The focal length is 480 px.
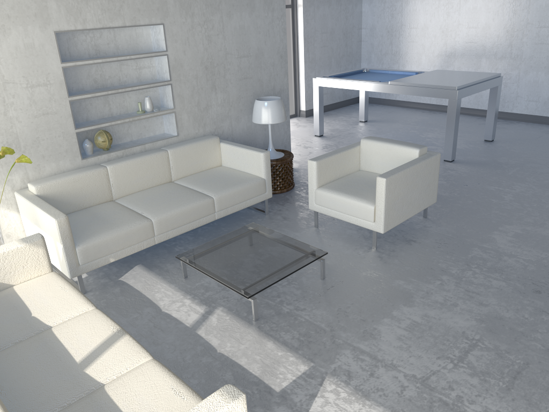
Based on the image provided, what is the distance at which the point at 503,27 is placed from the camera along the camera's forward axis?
684 centimetres

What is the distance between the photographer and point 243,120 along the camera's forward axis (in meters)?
4.97

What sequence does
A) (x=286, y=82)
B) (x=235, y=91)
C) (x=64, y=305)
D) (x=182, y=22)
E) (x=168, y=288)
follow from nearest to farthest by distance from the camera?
(x=64, y=305), (x=168, y=288), (x=182, y=22), (x=235, y=91), (x=286, y=82)

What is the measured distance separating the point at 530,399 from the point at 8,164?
3.61 m

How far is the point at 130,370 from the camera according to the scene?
6.64 feet

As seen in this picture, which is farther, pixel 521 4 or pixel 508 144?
pixel 521 4

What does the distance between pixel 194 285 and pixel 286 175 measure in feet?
6.13

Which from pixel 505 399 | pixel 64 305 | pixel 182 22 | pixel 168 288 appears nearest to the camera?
pixel 505 399

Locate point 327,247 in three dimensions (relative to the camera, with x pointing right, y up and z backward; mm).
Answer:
(414, -322, -3731)

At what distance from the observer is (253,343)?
270cm

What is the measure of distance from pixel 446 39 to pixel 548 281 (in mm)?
5439

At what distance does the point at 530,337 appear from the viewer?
8.63 ft

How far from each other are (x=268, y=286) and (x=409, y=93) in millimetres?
3605

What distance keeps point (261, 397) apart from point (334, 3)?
279 inches

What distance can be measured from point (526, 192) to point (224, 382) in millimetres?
3554

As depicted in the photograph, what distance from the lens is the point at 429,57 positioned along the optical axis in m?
7.78

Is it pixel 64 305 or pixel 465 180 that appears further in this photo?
pixel 465 180

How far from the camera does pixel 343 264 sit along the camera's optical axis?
3.47 m

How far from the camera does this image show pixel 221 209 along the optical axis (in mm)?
3926

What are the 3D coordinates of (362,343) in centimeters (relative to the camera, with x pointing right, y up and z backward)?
(49, -77, -266)

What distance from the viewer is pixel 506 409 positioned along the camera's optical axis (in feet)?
7.17

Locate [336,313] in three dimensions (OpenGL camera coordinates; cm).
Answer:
(38, -66, -293)

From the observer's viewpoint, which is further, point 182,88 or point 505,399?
point 182,88
